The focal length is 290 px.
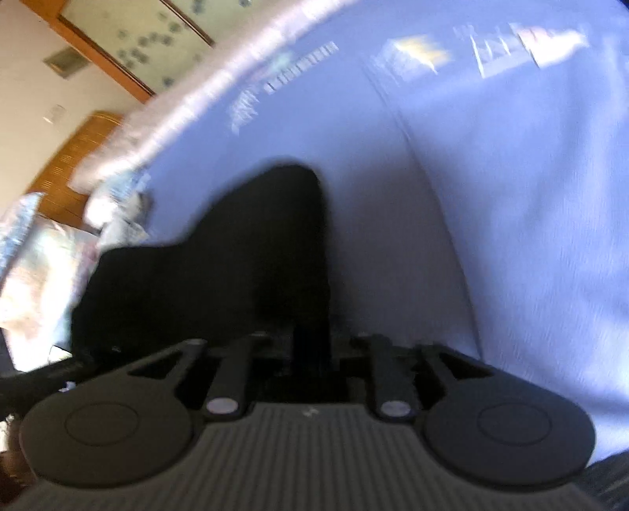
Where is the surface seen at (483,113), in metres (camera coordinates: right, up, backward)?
(0.154, 0.126, -0.208)

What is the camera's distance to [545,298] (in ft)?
0.410

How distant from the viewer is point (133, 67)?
168.9 cm

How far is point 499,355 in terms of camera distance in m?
0.130

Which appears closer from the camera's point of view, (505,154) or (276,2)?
(505,154)

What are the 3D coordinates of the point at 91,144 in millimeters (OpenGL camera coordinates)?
(-1298, 638, -1279)

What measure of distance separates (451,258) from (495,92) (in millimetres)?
182

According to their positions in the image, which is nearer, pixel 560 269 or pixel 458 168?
pixel 560 269

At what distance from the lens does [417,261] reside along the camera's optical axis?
0.191 meters

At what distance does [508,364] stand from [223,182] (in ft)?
1.471

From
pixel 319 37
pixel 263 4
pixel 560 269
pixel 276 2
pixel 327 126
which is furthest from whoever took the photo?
pixel 263 4

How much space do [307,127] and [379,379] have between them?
1.219ft

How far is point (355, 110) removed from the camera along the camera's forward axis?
327mm

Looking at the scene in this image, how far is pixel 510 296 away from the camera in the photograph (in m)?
0.140

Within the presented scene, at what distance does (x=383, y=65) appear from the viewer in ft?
1.138

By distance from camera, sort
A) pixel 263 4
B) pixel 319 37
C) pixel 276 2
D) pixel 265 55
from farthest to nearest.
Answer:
pixel 263 4 → pixel 276 2 → pixel 265 55 → pixel 319 37

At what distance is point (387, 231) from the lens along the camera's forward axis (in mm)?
218

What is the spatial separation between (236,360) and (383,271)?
0.147 meters

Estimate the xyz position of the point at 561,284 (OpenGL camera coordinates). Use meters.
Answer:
(0.142, -0.018, -0.122)

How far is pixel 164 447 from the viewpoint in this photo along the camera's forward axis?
0.040m

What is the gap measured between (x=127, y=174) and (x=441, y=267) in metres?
1.276

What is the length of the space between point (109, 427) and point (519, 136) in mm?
278

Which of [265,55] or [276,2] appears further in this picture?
[276,2]
